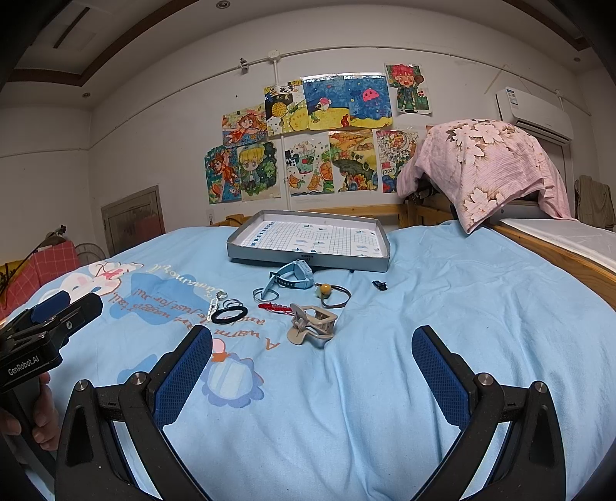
- Checking: how far is point (255, 71) from my camera right now?
- Roughly 1.15 metres.
- Checking: how far is point (270, 181) from my camera right now?
- Roughly 1.36 metres.
- Checking: how far is point (171, 376) from my camera right now?
- Roughly 0.07 metres.
- Checking: how far is point (238, 185) from my camera right now?
- Roughly 1.40 metres.
- Checking: how far is point (182, 180) from my camera right now?
- Roughly 1.44 metres.
- Checking: how far is point (316, 322) from my camera right now?
- Roughly 0.28 metres.
